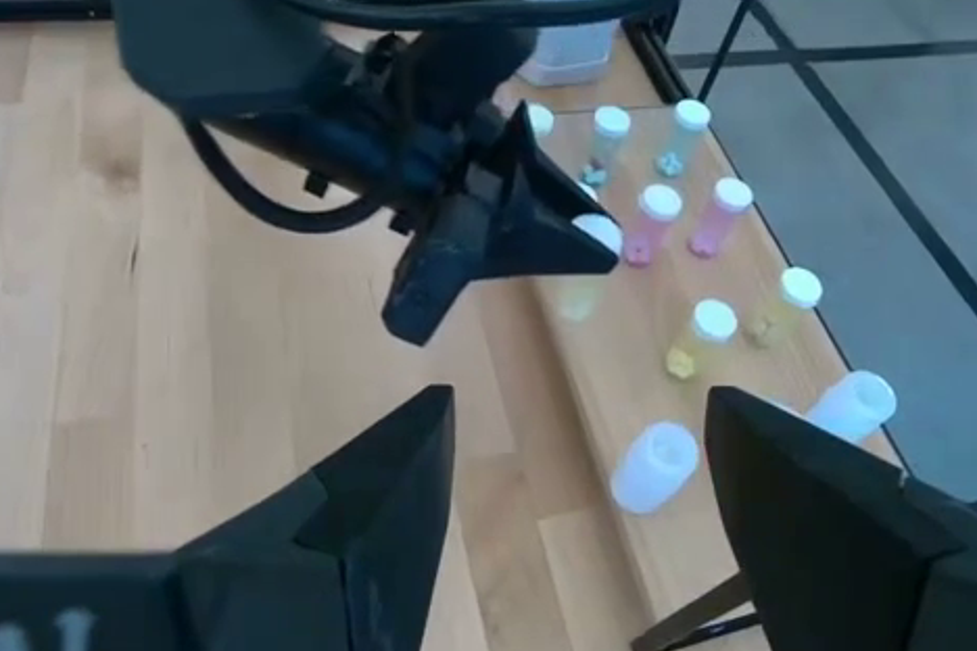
Estimate the left/right move needed to align the gripper with the small yellowish medicine bottle at (777,314).
[A] 16.6 centimetres right [B] 16.6 centimetres left
Answer:
[A]
How far does the small yellowish medicine bottle at (777,314) lie from the point of view of this shot?
[A] 44.5 centimetres [B] 76.9 centimetres
Answer:
[A]
Lateral offset, tool tip to the pink medicine bottle at (731,195)?
[A] 14.2 centimetres left [B] 14.2 centimetres right
Answer:
[B]
How should I move, left or right, to get my gripper in line with the small whitish cylindrical bottle at (712,324)?
[A] left [B] right
Answer:
[B]
how much further forward from the fingertips to the pink medicine bottle at (731,195)
[A] 19.6 centimetres [B] 67.9 centimetres [C] 36.5 centimetres [D] 126.2 centimetres
Answer:
[C]
if the hand moves 20 centimetres straight ahead, does it still fall short of the small whitish cylindrical bottle at (712,324)
[A] No [B] Yes
Answer:
[B]
